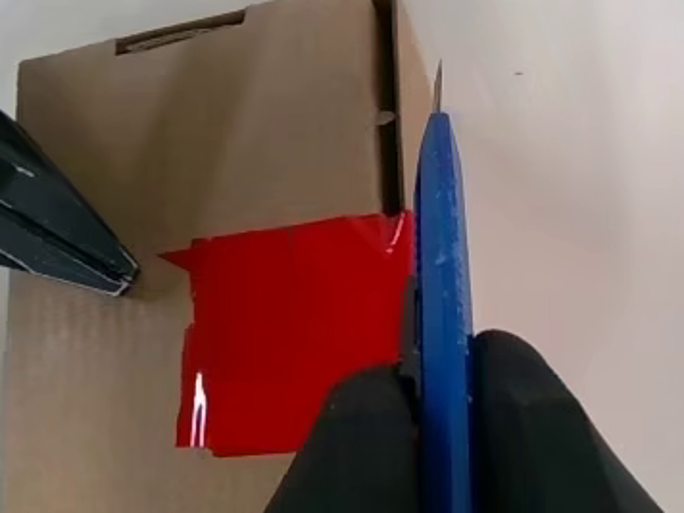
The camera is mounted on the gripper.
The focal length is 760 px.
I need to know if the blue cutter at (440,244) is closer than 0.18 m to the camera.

Yes.

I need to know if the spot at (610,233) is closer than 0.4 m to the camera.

Yes.

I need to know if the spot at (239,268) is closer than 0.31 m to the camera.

Yes.

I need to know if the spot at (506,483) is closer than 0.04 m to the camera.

No.

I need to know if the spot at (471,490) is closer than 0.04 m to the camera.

No.

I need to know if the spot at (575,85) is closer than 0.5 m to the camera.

Yes.

